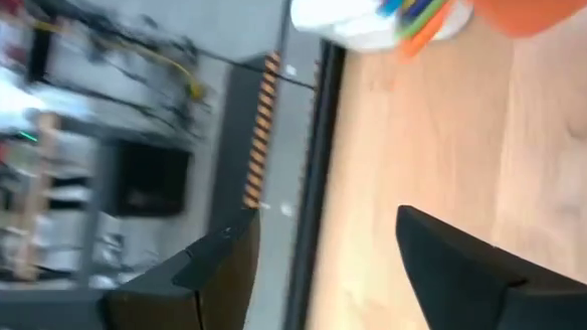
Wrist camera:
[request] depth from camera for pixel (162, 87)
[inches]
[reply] 110.1
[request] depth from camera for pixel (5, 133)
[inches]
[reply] 80.5
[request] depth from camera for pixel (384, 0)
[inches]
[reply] 4.2
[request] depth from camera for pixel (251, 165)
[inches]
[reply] 71.4
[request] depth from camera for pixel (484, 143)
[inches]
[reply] 9.2
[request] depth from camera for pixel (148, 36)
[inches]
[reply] 118.5
